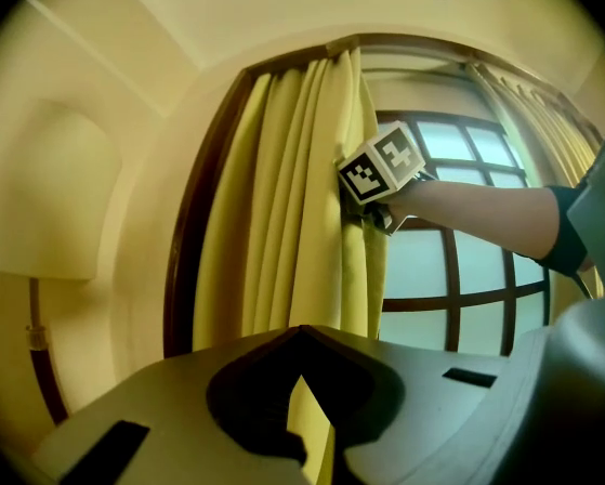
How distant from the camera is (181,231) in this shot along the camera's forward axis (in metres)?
0.331

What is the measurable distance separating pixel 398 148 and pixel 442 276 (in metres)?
0.468

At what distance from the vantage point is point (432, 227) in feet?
1.513

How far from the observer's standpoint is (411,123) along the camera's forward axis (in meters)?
0.560

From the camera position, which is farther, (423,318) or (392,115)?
(392,115)

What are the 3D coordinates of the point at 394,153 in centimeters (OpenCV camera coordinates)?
(11.2, -10.9, 16.9)

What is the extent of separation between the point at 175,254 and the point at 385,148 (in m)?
0.442

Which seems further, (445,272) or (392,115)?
(392,115)

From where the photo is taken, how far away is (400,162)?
17.1 centimetres

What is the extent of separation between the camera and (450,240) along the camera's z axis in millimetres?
433

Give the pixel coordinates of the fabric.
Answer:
(305, 415)

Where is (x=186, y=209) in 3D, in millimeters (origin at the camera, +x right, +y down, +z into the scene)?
(-279, -80, 342)

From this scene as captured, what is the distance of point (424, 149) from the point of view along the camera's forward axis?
522 mm

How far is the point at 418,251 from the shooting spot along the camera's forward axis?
0.462 m

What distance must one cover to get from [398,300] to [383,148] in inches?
17.75

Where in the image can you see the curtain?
[293, 220]

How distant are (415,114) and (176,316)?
3.803 feet

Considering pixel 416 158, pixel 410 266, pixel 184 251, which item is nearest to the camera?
pixel 416 158

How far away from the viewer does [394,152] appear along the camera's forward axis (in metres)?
0.168
